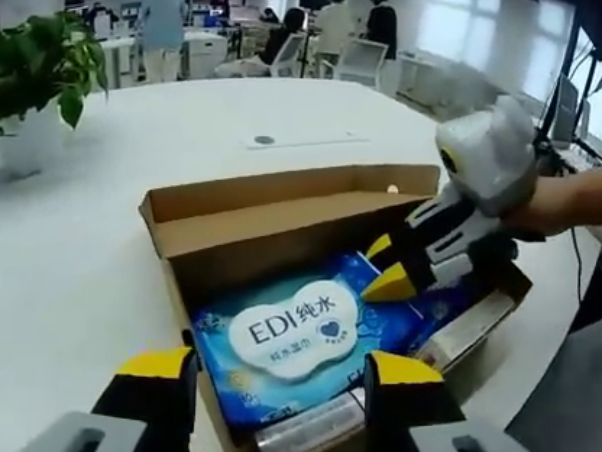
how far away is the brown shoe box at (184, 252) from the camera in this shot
205mm

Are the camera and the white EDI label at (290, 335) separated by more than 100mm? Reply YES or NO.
YES

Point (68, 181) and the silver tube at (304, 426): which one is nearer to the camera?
the silver tube at (304, 426)

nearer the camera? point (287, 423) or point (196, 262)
point (287, 423)

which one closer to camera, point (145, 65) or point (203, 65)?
point (145, 65)

